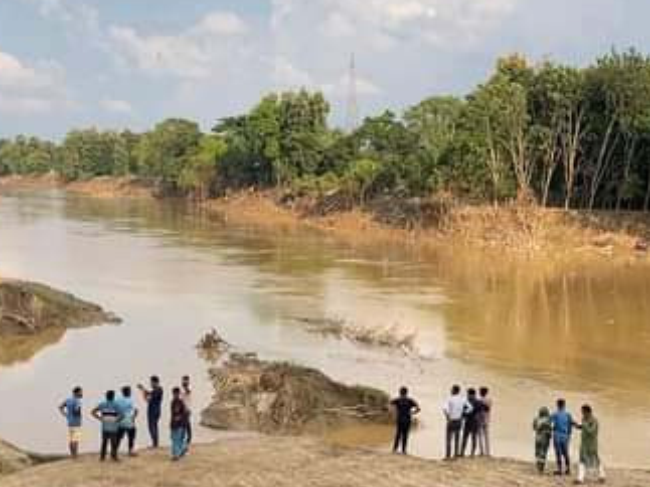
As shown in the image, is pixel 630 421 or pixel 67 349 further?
pixel 67 349

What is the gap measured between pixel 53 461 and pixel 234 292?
33.0 m

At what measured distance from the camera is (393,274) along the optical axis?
63558 millimetres

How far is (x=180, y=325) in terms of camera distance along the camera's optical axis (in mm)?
42783

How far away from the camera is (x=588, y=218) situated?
79871 millimetres

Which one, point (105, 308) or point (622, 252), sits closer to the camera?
point (105, 308)

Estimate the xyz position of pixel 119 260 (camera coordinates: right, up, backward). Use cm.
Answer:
(-1397, -119, -7013)

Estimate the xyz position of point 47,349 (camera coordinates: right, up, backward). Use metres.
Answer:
(-10.15, -3.87, -37.50)

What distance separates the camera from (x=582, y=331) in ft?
140

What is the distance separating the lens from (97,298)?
166 feet

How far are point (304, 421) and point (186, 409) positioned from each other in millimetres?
7309

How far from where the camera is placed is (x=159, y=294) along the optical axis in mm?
52252

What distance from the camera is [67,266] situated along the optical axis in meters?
66.5

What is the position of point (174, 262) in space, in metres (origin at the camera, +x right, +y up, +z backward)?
(-10.11, -1.31, -69.00)

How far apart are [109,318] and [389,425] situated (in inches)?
787

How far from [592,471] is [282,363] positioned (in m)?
15.4

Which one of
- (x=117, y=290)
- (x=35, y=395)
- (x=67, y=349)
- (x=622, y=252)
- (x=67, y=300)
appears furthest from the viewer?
(x=622, y=252)

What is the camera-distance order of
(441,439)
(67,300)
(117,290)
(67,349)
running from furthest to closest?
1. (117,290)
2. (67,300)
3. (67,349)
4. (441,439)

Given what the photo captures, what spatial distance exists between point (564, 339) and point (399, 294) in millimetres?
14169

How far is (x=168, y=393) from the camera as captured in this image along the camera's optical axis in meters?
29.5

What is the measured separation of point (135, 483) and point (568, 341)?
25.8m

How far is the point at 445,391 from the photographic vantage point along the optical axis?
31.0m

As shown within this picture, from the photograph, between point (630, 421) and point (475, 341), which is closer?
point (630, 421)
